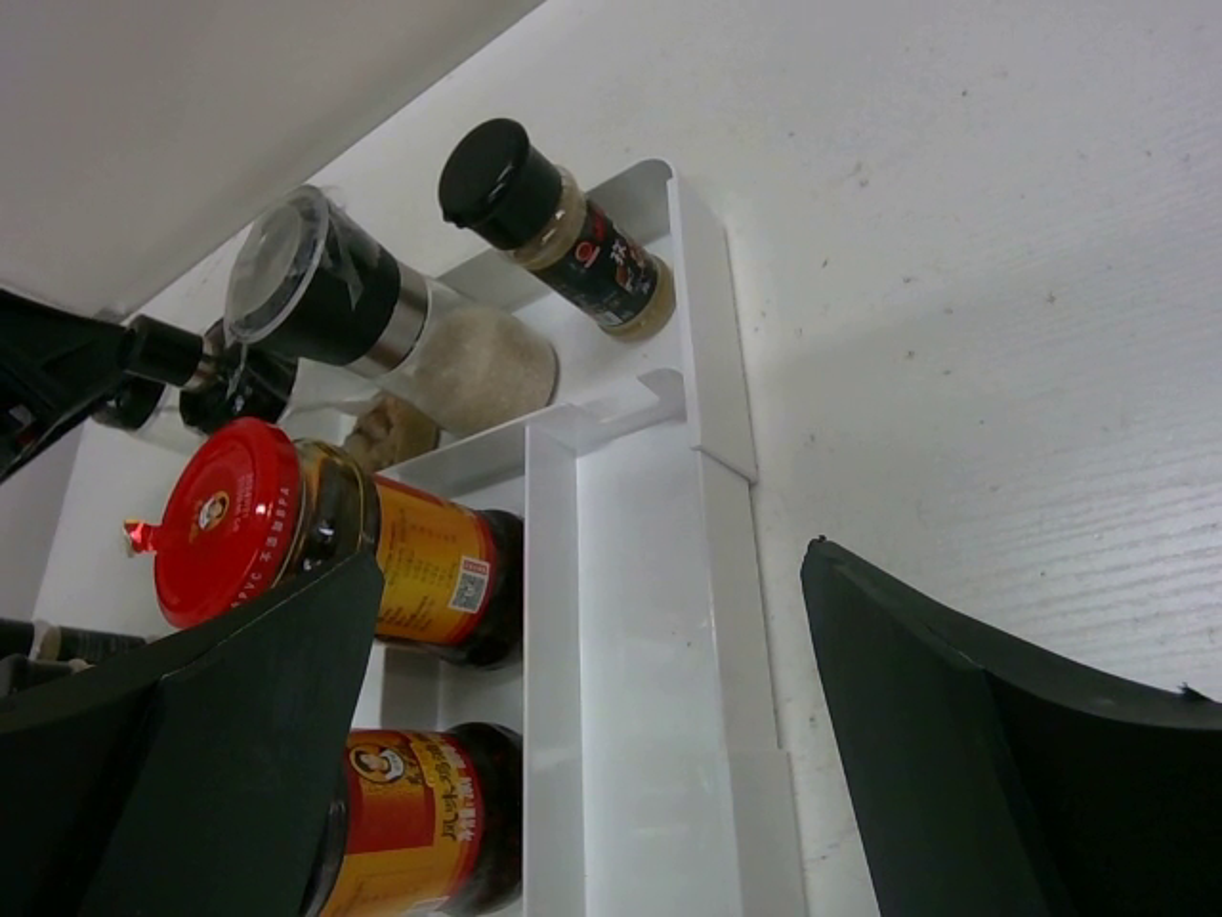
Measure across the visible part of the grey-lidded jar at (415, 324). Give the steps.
Physical size ≈ 13.9 cm
Edge pixels: (241, 249), (555, 384)
Size in pixels = √((555 − 241)² + (384 − 249)²) = 342 px
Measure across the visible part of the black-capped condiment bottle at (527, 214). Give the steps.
Physical size ≈ 10.8 cm
Edge pixels: (456, 146), (651, 333)
Size in pixels = √((651 − 456)² + (333 − 146)²) = 270 px
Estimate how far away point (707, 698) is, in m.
0.26
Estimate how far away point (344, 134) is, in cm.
61.3
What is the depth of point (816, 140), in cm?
31.3
